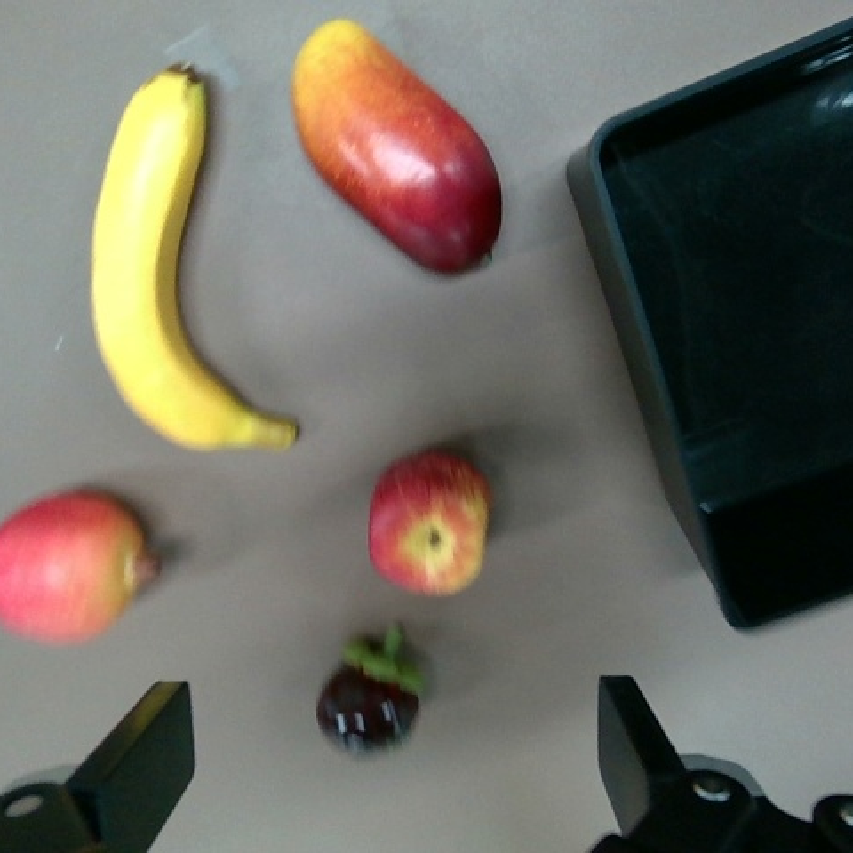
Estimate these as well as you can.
Question: Starting at the apple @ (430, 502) in the picture, which direction, left or right, leads horizontally to the banana?
Answer: Left.

Question: Does dragging the banana rightward take it away from the middle of the image?
Answer: No.

Question: If you covered the left half of this photo with your hand, would most of the pinkish-red round fruit @ (68, 560) still be visible?
Answer: No.

Question: From the viewpoint of someone standing in front of the camera but facing away from the lens, on which side, right or left, does the apple sit relative to the pinkish-red round fruit @ (68, 560)?
Answer: Right.

Question: In a NumPy image array indexed as img[row, col] with row 0 at the top, is the row index of the pinkish-red round fruit @ (68, 560) smaller than that of the banana?
Answer: No.

